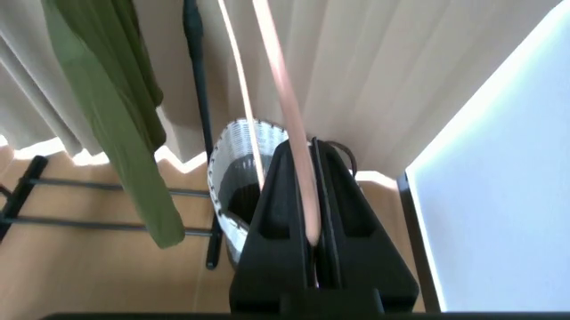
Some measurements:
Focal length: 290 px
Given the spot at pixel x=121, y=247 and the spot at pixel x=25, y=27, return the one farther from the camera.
spot at pixel x=121, y=247

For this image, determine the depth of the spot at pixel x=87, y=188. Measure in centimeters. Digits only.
106.7

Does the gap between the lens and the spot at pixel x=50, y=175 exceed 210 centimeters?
no

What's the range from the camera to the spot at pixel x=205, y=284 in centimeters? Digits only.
96.8

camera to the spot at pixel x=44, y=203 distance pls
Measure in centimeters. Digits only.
102.1

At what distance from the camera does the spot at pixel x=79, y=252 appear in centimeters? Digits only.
96.1

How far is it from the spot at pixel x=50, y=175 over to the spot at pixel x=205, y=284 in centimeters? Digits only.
71.9

